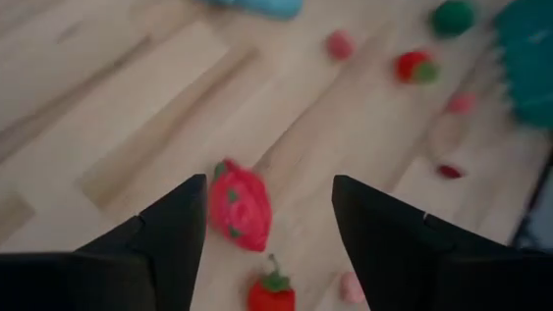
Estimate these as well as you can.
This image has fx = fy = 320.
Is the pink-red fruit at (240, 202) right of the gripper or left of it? left
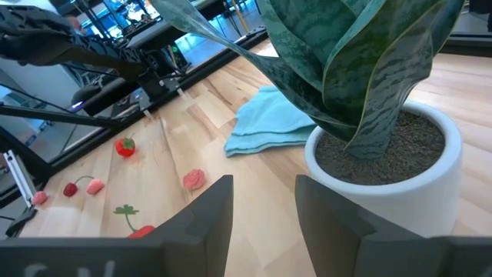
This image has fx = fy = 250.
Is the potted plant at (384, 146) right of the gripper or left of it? right
